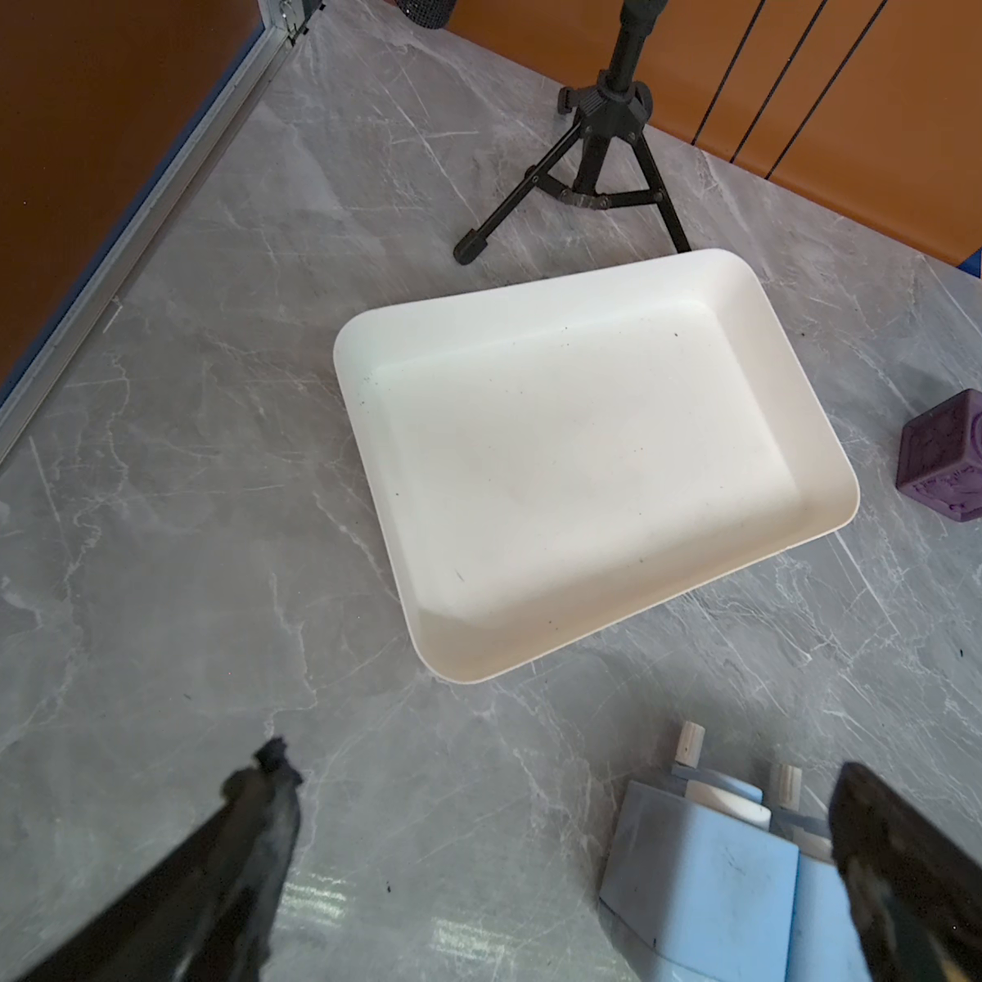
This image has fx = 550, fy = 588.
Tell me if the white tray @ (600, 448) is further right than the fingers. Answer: Yes.
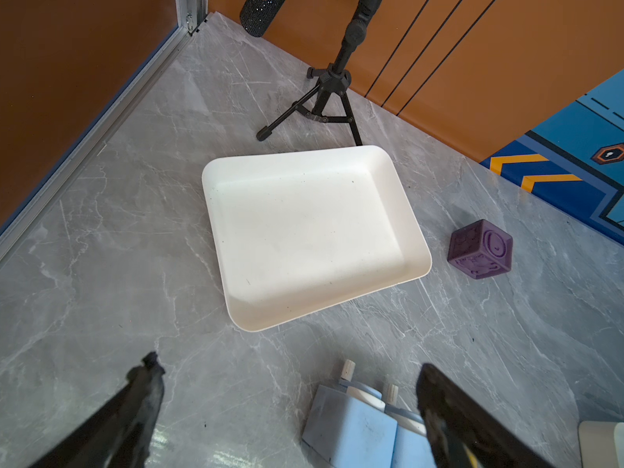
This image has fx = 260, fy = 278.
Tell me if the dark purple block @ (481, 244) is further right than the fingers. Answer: Yes.
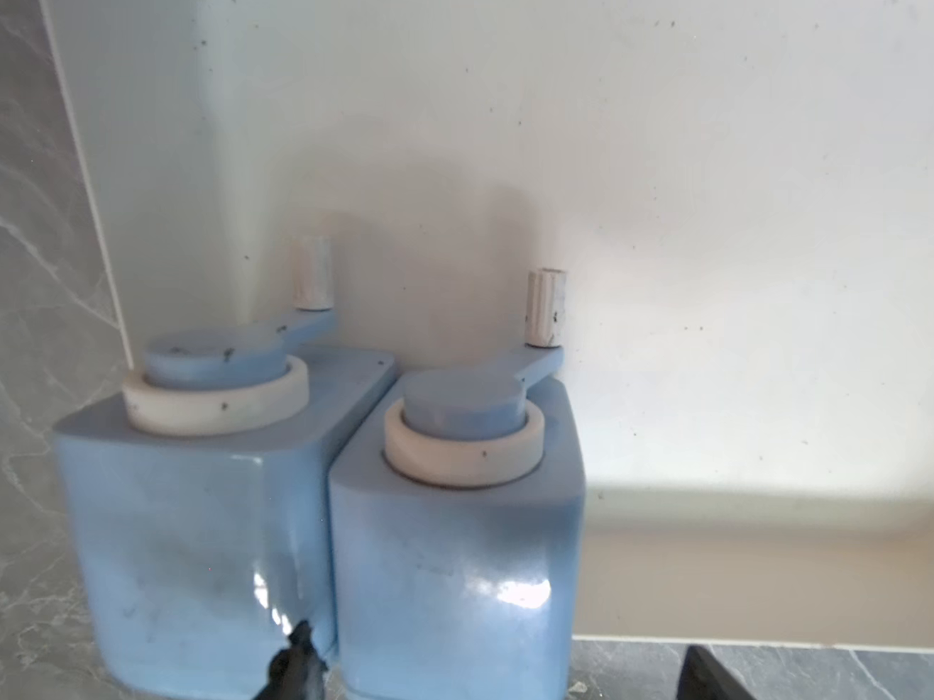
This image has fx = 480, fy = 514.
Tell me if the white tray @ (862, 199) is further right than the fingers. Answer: Yes.
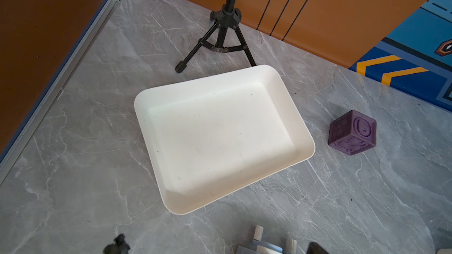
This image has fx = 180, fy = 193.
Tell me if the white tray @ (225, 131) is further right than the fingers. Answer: Yes.
